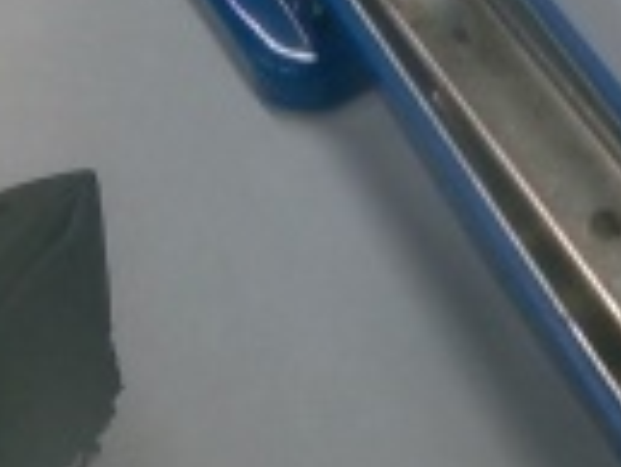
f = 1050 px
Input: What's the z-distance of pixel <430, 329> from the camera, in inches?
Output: 6.0 in
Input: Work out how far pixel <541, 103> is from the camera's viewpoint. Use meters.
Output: 0.125 m
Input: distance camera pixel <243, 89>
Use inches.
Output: 6.8 in
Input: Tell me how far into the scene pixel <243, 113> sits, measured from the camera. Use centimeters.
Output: 17.2 cm
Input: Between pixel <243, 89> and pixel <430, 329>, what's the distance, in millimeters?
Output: 51 mm
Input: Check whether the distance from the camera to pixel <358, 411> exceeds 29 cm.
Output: No
